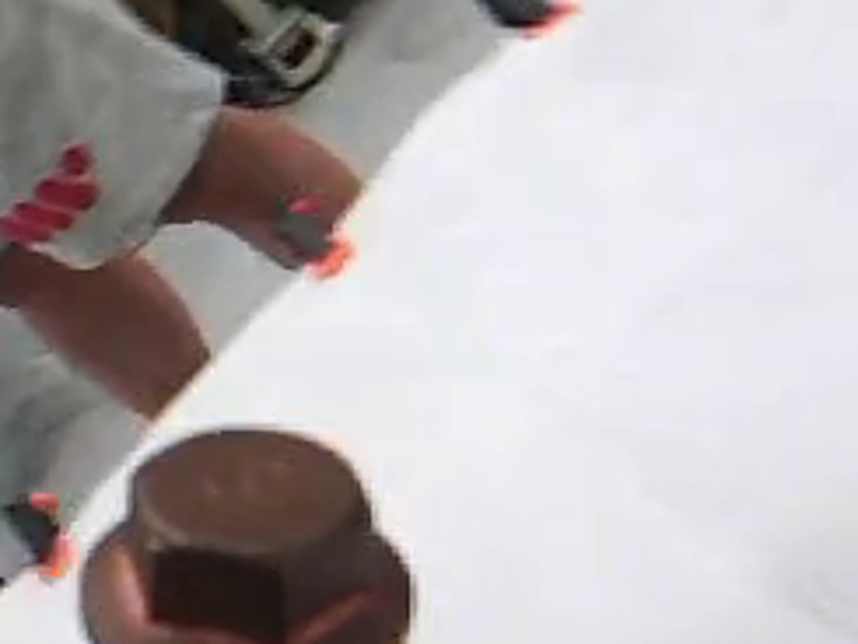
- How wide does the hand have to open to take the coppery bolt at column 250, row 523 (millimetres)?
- 14 mm
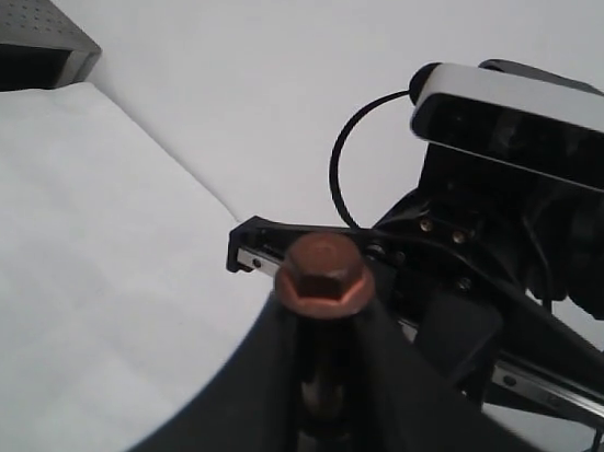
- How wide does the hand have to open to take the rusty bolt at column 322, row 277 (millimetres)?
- 18 mm
